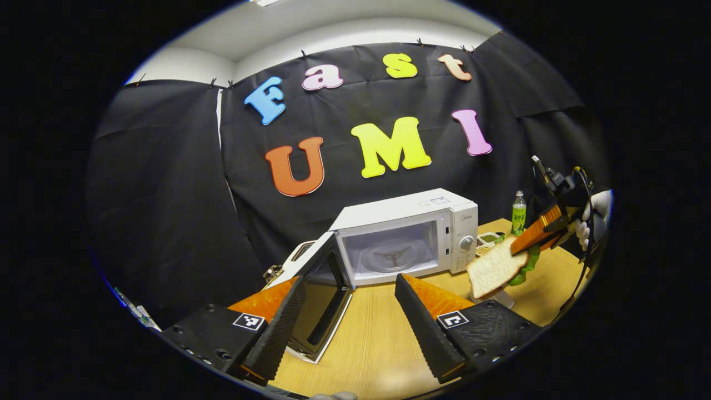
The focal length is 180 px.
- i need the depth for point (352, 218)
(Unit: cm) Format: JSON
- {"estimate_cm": 54.5}
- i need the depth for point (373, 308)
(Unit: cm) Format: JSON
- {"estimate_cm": 41.8}
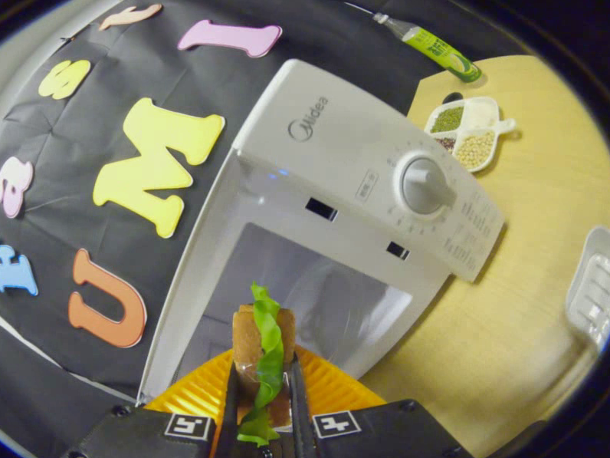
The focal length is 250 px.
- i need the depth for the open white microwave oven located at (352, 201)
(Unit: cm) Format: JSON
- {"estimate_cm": 14.9}
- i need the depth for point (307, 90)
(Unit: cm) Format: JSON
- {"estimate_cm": 12.0}
